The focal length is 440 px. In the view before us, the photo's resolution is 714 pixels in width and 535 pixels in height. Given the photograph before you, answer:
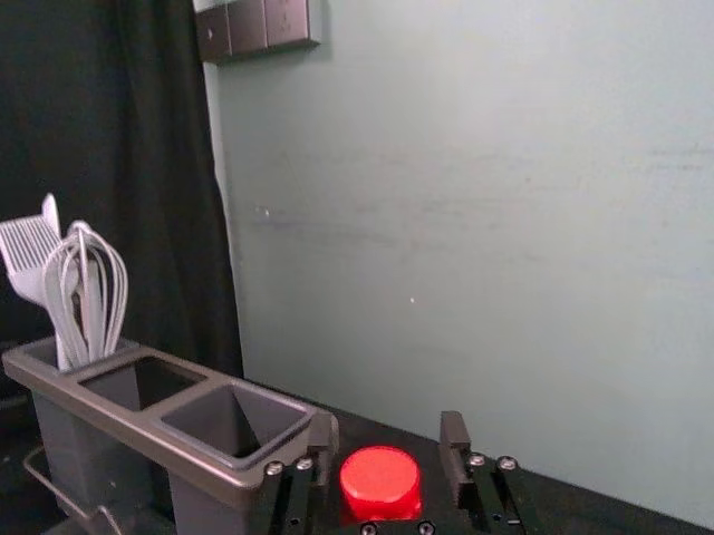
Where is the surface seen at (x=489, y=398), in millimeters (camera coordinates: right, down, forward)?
(224, 220, 740)

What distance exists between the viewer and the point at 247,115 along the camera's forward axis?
33.93 inches

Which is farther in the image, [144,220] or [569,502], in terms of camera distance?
[144,220]

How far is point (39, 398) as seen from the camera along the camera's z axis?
0.938 feet

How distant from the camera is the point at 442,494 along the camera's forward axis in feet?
1.26

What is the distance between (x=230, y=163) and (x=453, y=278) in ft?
1.71

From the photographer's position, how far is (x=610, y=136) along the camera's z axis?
56.3 cm

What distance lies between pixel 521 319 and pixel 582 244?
145 mm

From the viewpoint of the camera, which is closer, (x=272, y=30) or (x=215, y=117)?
(x=272, y=30)

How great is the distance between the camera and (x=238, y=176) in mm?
912

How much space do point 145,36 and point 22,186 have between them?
0.35 metres

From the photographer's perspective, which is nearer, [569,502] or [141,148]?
[569,502]

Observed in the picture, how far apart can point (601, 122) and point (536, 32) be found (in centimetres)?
14.7

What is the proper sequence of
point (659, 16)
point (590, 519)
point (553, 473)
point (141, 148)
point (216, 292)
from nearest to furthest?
1. point (590, 519)
2. point (659, 16)
3. point (553, 473)
4. point (141, 148)
5. point (216, 292)

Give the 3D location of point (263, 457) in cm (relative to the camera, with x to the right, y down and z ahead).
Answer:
(-3.8, 7.8, 18.1)

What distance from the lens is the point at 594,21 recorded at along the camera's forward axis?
0.55 meters

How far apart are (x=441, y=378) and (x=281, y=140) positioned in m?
0.53

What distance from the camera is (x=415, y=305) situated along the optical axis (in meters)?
0.77

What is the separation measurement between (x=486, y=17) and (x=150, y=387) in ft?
2.04

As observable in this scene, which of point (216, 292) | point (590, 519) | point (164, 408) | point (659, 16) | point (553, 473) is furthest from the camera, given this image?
point (216, 292)

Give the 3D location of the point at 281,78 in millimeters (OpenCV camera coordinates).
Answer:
(-136, -348, 800)

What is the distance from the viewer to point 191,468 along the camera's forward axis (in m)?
0.18

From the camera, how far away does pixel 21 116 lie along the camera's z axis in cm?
71.8
